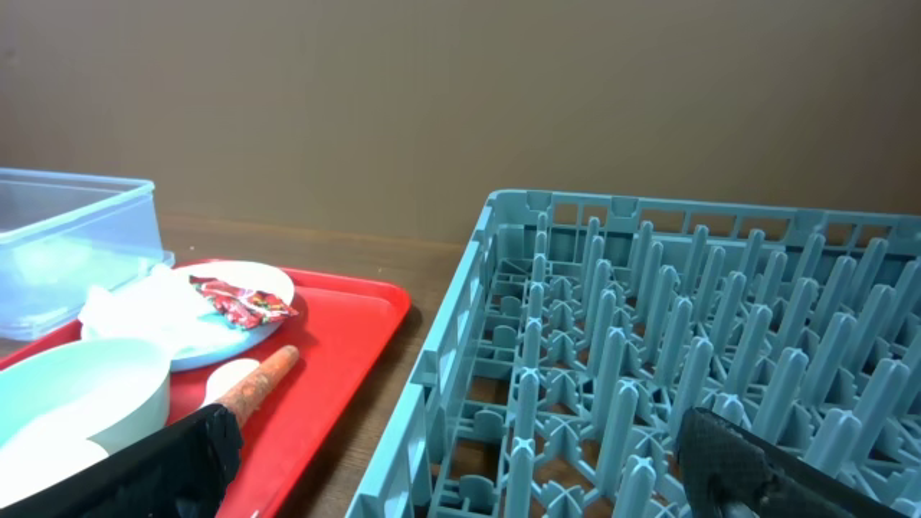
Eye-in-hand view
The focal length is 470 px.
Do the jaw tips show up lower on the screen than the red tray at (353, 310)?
yes
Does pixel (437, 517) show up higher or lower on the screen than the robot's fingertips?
lower
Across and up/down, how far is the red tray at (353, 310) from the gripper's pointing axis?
10.8 centimetres left, then 17.9 centimetres down
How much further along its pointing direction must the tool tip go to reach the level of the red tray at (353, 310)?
approx. 34.5 centimetres
